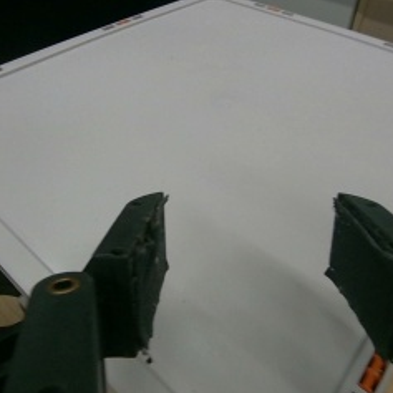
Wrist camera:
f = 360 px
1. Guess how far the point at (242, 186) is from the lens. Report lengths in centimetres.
14.8 cm.
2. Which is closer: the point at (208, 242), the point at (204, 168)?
The point at (208, 242).
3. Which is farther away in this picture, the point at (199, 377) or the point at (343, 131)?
The point at (343, 131).
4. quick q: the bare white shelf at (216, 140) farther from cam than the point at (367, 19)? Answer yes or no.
No.
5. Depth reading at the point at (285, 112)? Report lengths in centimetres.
18.4 cm.
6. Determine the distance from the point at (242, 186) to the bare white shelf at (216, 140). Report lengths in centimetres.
3.2 cm.
